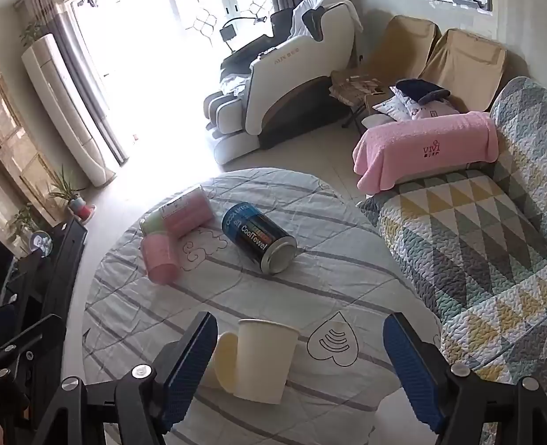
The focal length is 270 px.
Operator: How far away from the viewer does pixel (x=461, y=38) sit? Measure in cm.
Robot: 92.4 cm
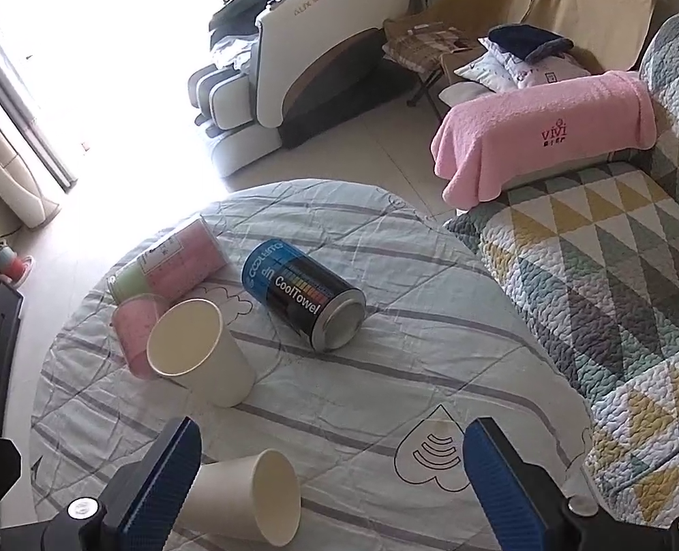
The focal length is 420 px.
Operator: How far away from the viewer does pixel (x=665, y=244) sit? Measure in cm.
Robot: 75.6 cm
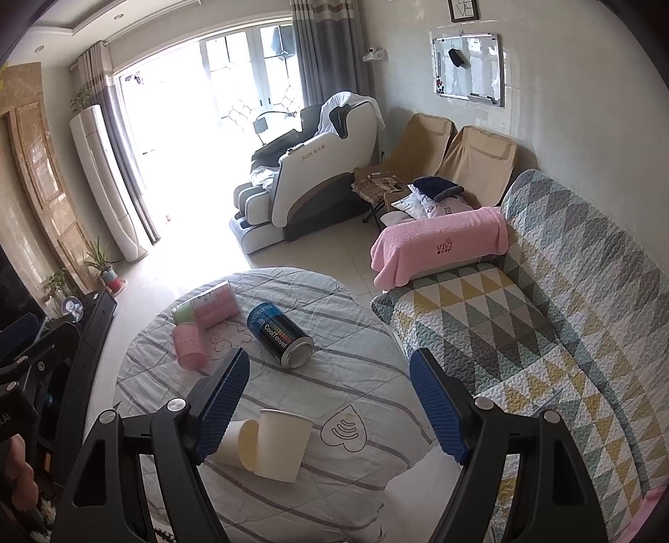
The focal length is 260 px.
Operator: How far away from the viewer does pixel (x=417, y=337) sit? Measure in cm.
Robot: 85.4 cm
